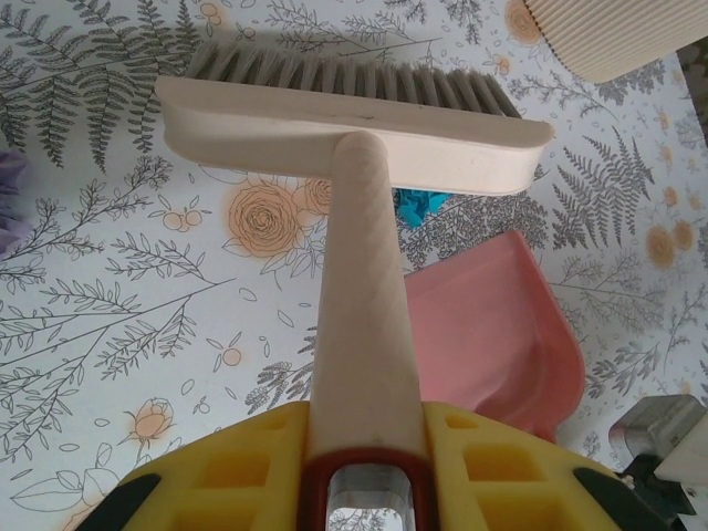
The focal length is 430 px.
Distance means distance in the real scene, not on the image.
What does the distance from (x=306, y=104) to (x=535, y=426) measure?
10.36 inches

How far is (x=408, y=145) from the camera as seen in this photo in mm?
157

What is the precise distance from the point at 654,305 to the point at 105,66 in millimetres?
449

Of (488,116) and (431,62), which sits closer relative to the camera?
(488,116)

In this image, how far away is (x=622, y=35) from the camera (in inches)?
12.90

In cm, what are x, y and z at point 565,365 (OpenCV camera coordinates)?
(15.2, 7.3, 31.3)

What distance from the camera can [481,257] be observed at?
306mm

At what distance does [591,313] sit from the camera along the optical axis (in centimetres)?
34.6

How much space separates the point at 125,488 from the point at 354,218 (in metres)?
0.080

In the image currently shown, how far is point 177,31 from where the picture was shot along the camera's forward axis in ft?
0.775

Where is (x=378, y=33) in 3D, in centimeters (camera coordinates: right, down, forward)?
(1.4, -15.9, 29.3)

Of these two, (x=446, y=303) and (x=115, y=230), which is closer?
(x=115, y=230)

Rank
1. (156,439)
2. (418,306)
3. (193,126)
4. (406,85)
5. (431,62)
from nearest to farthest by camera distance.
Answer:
(193,126), (406,85), (156,439), (418,306), (431,62)

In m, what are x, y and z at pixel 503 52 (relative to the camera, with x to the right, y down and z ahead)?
(0.117, -0.171, 0.341)

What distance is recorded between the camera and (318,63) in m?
0.186

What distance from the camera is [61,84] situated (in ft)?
0.688

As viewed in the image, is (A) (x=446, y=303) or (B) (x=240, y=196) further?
(A) (x=446, y=303)

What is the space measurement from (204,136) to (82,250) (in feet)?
0.322

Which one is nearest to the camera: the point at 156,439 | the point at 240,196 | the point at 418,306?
the point at 156,439

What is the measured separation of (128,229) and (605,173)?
0.375m

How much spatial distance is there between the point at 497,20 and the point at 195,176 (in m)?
0.273

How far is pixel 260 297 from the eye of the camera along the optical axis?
0.238m

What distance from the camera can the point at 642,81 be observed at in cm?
41.6
